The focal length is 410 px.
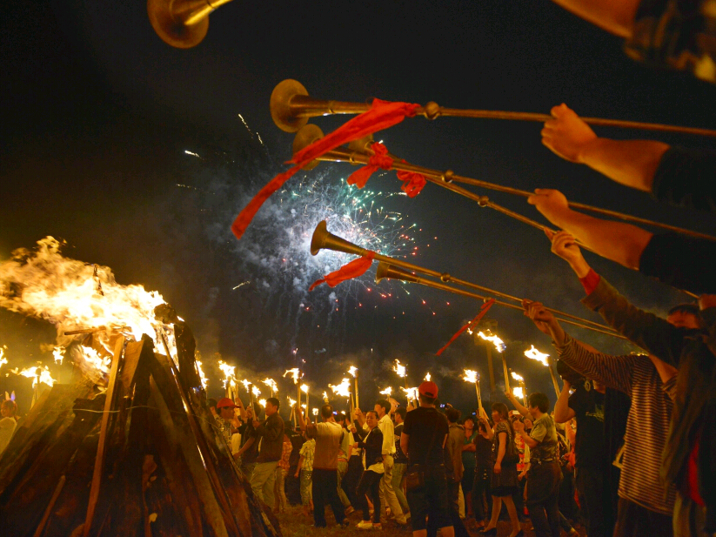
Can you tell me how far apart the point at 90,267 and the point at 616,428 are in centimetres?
811

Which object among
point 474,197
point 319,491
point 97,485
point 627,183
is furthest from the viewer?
point 319,491

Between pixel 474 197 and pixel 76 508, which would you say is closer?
pixel 474 197

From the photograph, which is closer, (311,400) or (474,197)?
(474,197)

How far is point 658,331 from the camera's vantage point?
2537mm

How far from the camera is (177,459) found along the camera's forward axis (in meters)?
4.97

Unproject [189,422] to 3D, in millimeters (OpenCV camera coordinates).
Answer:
(-2188, 1998, 5321)

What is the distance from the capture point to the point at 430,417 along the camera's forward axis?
5.87 m

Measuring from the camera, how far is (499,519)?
9.91m

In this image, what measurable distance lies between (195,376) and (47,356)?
17.6 m

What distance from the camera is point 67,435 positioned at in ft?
16.8

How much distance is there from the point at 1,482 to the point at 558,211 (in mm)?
6429

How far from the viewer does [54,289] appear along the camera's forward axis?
6.95 meters

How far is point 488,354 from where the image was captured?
1409 cm

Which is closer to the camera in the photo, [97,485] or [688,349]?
[688,349]

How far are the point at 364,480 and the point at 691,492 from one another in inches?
348

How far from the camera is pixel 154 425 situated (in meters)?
5.18

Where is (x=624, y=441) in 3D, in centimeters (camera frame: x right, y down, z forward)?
(238, 155, 361)

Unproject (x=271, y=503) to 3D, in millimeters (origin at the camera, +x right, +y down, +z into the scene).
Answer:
(-1922, 5260, 9155)

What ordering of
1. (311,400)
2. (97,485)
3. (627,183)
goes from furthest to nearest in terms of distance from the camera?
(311,400) > (97,485) > (627,183)

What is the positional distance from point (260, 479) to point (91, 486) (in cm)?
459

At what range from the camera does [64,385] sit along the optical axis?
19.7 feet

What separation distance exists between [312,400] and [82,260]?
59.0 metres
